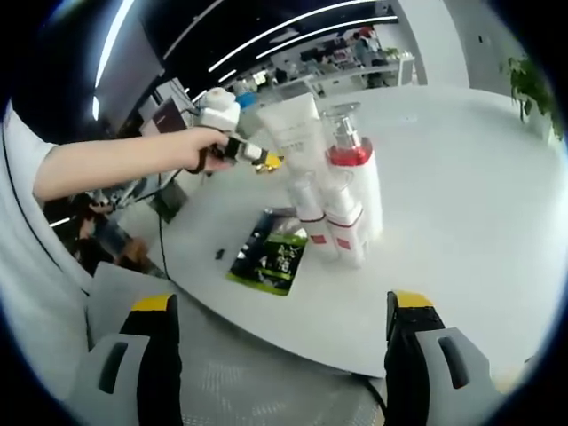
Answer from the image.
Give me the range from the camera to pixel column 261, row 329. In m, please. 0.199 m
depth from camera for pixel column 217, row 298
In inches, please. 10.4 in
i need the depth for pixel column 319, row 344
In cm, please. 16.1 cm
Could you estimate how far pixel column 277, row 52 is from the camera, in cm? 323.2 cm
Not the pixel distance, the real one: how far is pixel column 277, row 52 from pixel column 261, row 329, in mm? 4969 mm
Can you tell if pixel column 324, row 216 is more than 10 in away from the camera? nope
